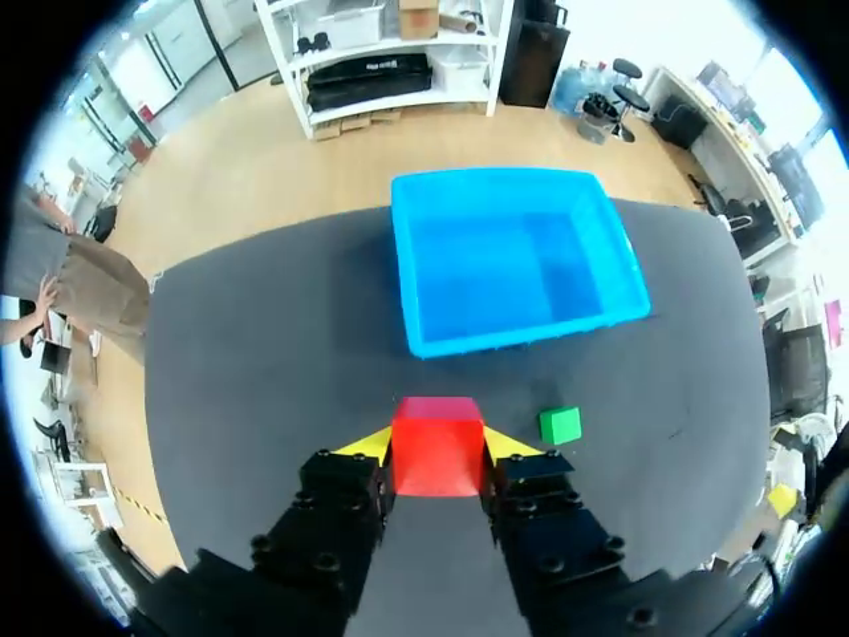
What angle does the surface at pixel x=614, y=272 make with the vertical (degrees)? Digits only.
1

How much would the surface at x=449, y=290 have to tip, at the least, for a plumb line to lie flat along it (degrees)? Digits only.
87

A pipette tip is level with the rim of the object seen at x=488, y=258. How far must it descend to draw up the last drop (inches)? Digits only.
2.8

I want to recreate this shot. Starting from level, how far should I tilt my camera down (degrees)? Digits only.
73

